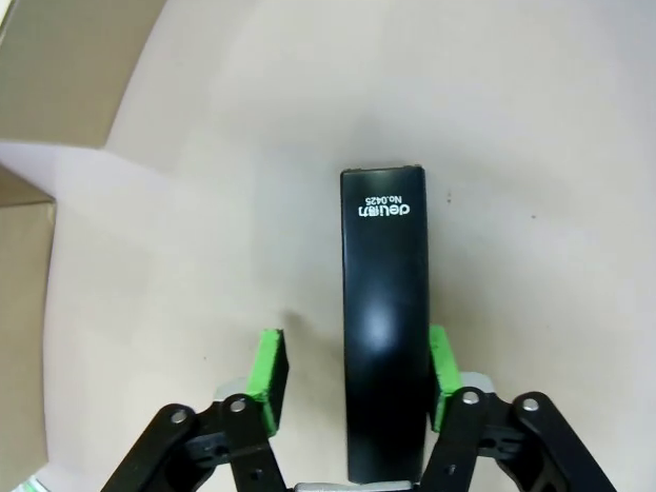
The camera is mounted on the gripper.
**Estimate how far from the lens the black stapler at <385, 310> is.
A. 12.0 centimetres
B. 7.0 centimetres
C. 4.1 centimetres**
A

**How far does point <274, 358> lie from the point of view of this shot?
A. 12.6 centimetres
B. 23.9 centimetres**
A

**How far away from the viewer does point <399, 275> sit?
A. 11.9 centimetres
B. 6.0 centimetres
C. 8.5 centimetres
D. 16.7 centimetres**
A

**How much distance separates the camera from point <226, 235>?
A. 25.4 centimetres
B. 7.4 centimetres
C. 16.9 centimetres
D. 11.2 centimetres**
C

**how far is point <226, 235> from the black stapler at <385, 310> in real life
A. 8.4 centimetres
B. 4.9 centimetres
C. 14.4 centimetres**
A

**How far off is point <464, 25> from point <274, 358>?
A. 15.3 centimetres
B. 6.5 centimetres
C. 10.0 centimetres
D. 4.2 centimetres**
A

**whether point <419, 116> is farther from the viewer than point <250, 293>
A. Yes
B. No**
B

**From this vantage point, how far off is point <483, 70>?
A. 6.8 centimetres
B. 13.9 centimetres
C. 28.7 centimetres
D. 59.1 centimetres**
B

